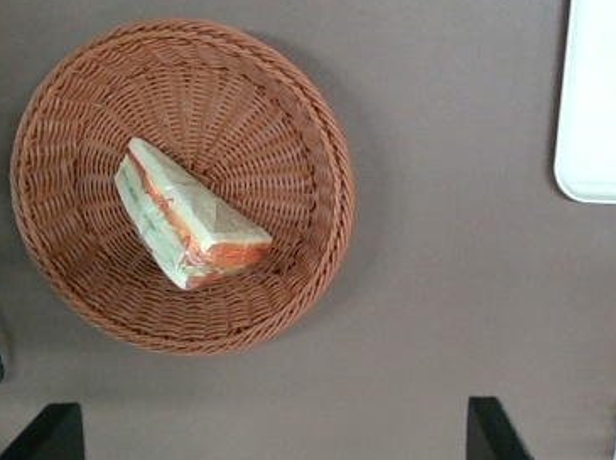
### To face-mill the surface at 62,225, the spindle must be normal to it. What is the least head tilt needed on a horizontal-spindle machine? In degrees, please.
roughly 34°

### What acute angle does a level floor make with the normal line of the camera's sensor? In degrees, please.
roughly 73°

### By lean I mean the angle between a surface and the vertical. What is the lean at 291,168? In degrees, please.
roughly 88°

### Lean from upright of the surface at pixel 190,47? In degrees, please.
roughly 30°

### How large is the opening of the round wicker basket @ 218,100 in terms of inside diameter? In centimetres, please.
roughly 27.5 cm

